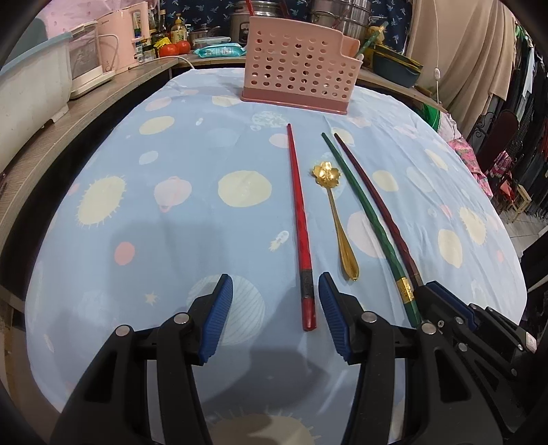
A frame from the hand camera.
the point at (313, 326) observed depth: 4.5 inches
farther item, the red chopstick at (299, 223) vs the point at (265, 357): the red chopstick at (299, 223)
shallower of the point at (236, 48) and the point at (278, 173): the point at (278, 173)
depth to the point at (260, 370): 3.9 inches
